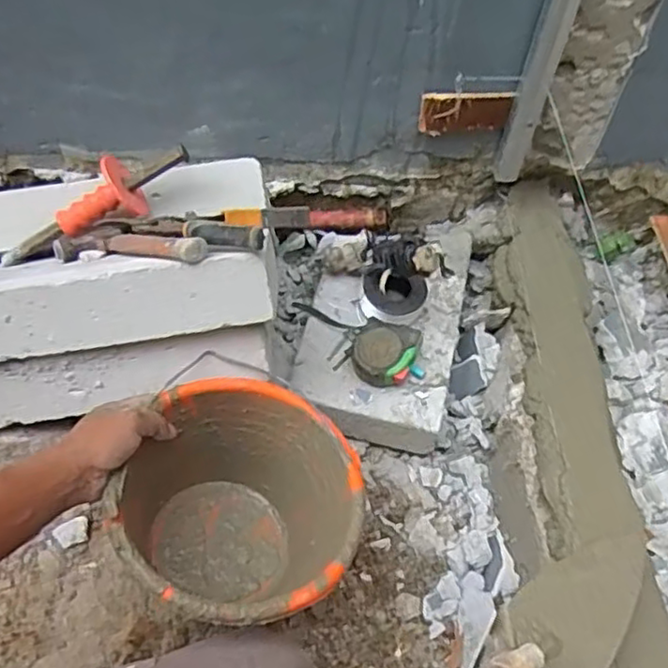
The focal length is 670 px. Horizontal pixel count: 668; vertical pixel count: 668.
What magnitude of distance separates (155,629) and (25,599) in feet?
0.474

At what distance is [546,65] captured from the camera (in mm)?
836

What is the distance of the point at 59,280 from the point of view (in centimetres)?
67.6

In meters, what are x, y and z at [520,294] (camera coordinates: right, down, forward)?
(0.255, -0.055, 0.918)

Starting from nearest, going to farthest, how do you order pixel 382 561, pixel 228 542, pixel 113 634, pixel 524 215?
pixel 113 634 → pixel 228 542 → pixel 382 561 → pixel 524 215

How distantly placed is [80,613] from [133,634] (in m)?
0.062

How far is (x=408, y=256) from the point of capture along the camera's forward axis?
776 millimetres

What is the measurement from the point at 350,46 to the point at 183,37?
0.209m

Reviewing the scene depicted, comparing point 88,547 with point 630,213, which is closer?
point 88,547

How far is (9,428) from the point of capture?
28.77 inches

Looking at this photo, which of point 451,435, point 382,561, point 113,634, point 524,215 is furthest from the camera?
point 524,215

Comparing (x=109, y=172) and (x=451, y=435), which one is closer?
(x=109, y=172)

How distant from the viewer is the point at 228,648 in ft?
1.931

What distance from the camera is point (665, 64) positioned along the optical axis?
85.8 cm

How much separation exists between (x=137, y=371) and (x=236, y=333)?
0.377ft

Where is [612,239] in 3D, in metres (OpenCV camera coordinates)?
(0.444, -0.151, 1.072)

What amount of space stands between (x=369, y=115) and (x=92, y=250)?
1.361ft

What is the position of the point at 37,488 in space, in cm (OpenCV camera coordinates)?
(-23.7, 12.3, 53.7)

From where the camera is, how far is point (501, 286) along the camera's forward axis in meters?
0.958

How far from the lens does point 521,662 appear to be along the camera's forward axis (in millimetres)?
529

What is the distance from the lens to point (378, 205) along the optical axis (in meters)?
1.043

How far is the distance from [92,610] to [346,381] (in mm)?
382

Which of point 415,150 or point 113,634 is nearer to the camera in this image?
point 113,634
